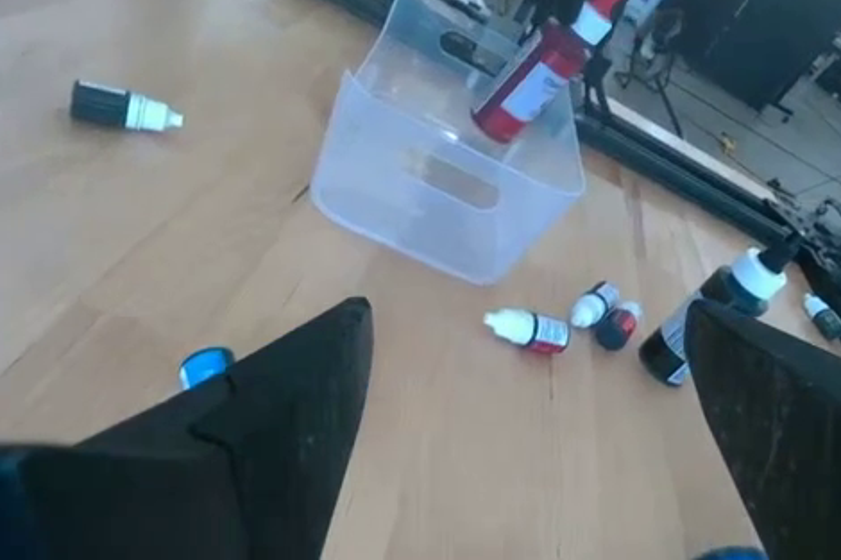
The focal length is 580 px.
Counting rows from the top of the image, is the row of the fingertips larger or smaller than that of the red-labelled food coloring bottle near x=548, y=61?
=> larger
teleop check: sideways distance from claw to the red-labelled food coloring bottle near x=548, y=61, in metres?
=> 0.027 m to the right
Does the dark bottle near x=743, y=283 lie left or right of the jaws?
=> right
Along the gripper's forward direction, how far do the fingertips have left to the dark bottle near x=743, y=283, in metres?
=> 0.196 m
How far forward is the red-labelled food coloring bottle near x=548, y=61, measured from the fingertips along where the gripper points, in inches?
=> 10.4 in
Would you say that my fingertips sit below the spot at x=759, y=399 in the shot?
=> no
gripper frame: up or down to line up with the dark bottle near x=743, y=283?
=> down
